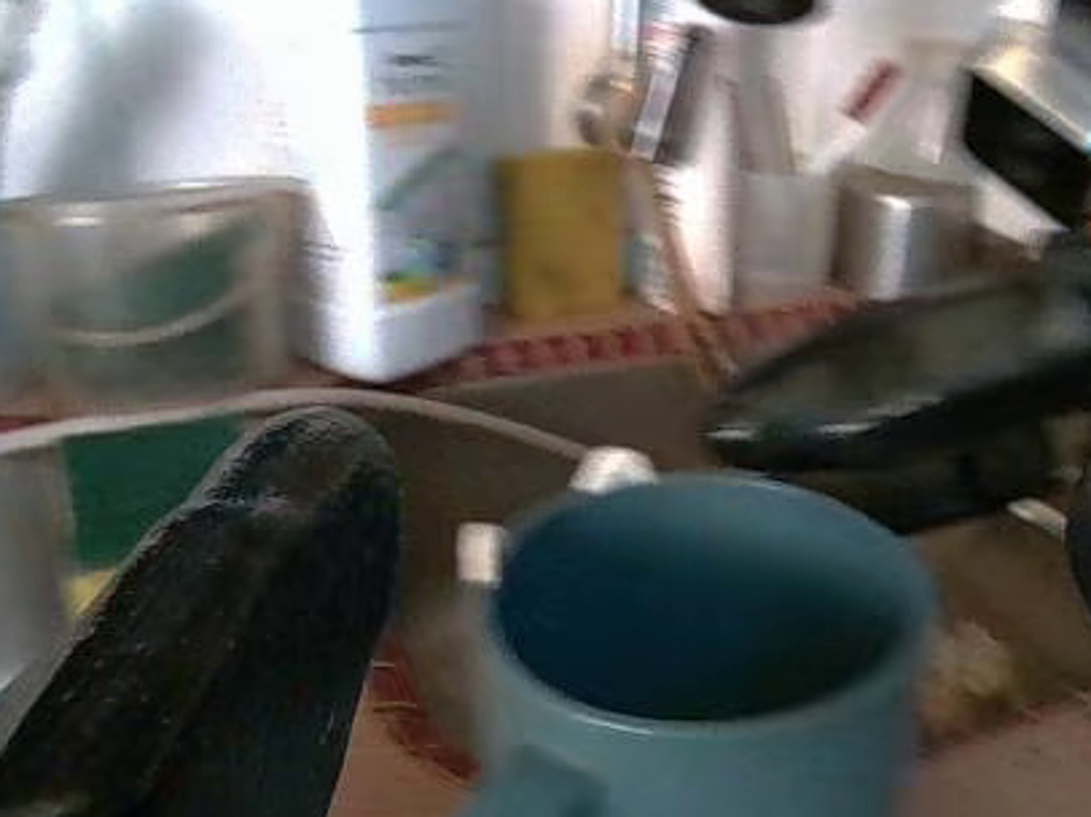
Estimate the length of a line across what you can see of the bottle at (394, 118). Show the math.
Actual size ≈ 7.5 cm
Endpoints: (288, 123), (460, 116)
Size in the image = √((460 - 288)² + (123 - 116)²) = 172 px
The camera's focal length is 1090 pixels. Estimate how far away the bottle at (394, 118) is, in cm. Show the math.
Depth = focal length · actual size / size in the image = 1090 · 7.5 / 172 = 47.5 cm
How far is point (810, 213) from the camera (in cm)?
62.7
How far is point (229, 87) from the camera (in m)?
0.525
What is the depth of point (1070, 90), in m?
0.209
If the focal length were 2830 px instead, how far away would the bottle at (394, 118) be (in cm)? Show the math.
Depth = focal length · actual size / size in the image = 2830 · 7.5 / 172 = 123.4 cm
